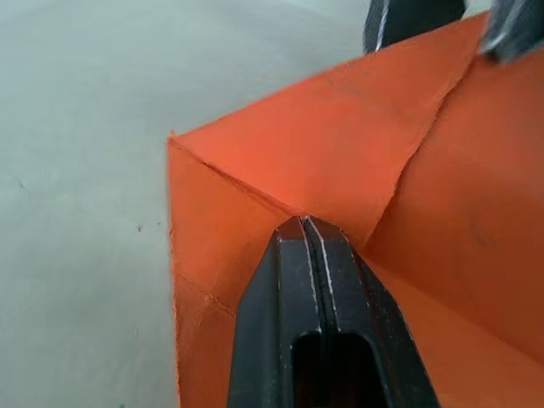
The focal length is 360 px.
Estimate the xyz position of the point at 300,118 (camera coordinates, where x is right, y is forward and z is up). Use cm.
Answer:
(0.9, 10.9, 2.6)

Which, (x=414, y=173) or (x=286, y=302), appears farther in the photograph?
(x=414, y=173)

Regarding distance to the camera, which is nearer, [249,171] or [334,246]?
[334,246]

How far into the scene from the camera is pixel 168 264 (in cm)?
11.1

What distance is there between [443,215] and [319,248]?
0.045m

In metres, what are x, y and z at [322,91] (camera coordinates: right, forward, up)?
(0.015, 0.106, 0.034)

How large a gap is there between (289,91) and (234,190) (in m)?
0.036

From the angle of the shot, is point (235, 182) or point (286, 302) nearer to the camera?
point (286, 302)

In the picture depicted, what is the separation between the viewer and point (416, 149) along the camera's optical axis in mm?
94

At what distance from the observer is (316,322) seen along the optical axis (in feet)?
0.193

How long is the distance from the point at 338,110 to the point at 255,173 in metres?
0.031

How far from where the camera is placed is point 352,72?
0.333 feet

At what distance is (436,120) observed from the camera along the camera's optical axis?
91 millimetres

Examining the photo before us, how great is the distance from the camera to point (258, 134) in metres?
0.113

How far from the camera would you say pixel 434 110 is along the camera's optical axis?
9.1 centimetres

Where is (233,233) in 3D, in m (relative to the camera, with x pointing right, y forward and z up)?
(-0.011, 0.102, -0.008)

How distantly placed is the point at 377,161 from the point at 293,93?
35 millimetres

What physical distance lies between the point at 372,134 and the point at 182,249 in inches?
2.45

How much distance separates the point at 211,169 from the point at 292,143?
27 millimetres

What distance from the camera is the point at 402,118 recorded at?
0.312 ft

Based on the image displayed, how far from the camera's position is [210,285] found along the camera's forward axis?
92 millimetres
